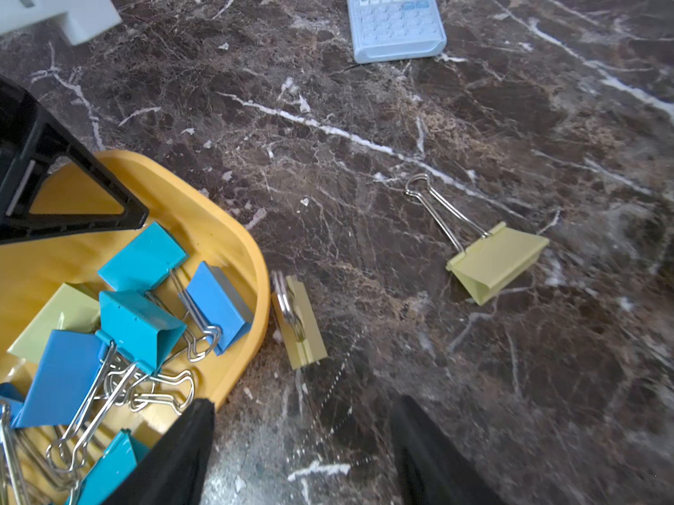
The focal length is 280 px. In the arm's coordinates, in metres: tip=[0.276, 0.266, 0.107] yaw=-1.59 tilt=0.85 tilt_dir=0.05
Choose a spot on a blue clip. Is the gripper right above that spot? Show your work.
Blue clip: pixel (145, 261)
Going straight down, the gripper lands at: (310, 397)
Error right in the image ≈ -0.115 m
Error up in the image ≈ 0.080 m
Image right, in the arm's axes = (cos(yaw), sin(yaw)) = (cos(-1.59), sin(-1.59)) = (-0.019, -1.000)
Image up, in the arm's axes = (-sin(yaw), cos(yaw)) = (1.000, -0.019)
Move = error right · image right + error up · image up = -0.115 · (-0.019, -1.000) + 0.080 · (1.000, -0.019) = (0.082, 0.113) m
New position = tip + move = (0.276, 0.266) + (0.082, 0.113) = (0.358, 0.379) m
Length of the move = √(0.082² + 0.113²) = 0.140 m
Lined up (within 0.02 m)? 0.140 ≥ 0.02, so no
